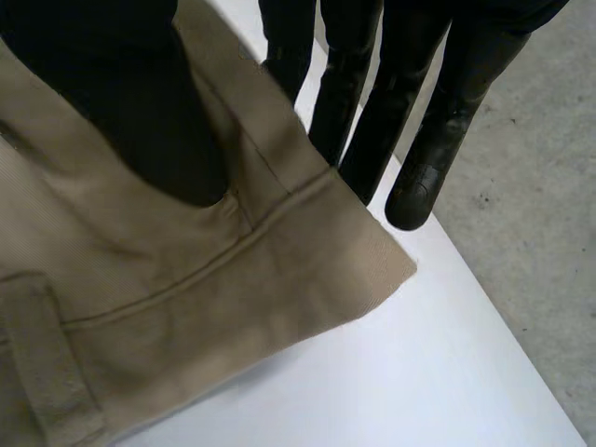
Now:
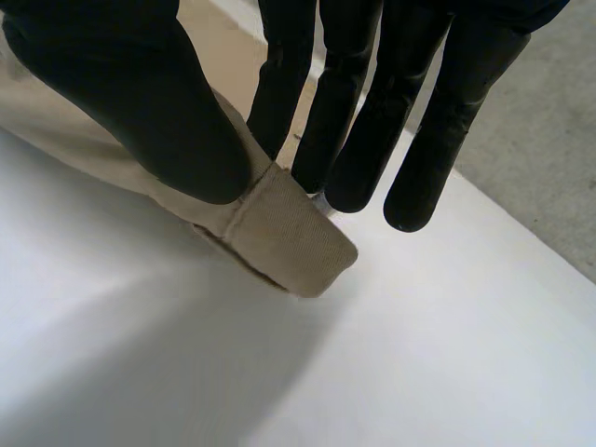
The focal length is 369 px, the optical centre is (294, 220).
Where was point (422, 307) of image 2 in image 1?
[384, 396]
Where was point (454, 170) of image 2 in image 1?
[457, 251]
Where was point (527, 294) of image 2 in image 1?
[499, 411]
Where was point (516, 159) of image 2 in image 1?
[522, 260]
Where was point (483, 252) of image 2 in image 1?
[465, 348]
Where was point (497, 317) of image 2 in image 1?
[463, 430]
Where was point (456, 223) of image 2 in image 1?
[445, 308]
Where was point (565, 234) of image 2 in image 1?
[551, 354]
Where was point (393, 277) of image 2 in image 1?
[362, 349]
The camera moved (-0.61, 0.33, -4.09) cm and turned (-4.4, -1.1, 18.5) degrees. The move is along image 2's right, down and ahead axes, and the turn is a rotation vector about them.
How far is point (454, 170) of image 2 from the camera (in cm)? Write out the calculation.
In image 1: (457, 251)
Lens distortion: small
Without the rotation = (457, 251) rotated by (4.4, 1.1, -18.5) degrees = (463, 168)
Parallax in x = 463 - 454 = 9 px, too small to triangulate
Depth by eye ≈ 60.3 cm
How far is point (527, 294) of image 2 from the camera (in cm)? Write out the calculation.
In image 1: (499, 411)
Lens distortion: small
Without the rotation = (499, 411) rotated by (4.4, 1.1, -18.5) degrees = (547, 305)
Parallax in x = 547 - 527 = 20 px
Pixels from centre = 547 - 294 = 253 px
Depth = (focal length · move right - pixels from centre · move ahead) / parallax = (369 · (-0.61) - 253 · (-4.09)) / 20 = (-225.09 - (-1034.77)) / 20 = 809.68 / 20 = 40.5 cm
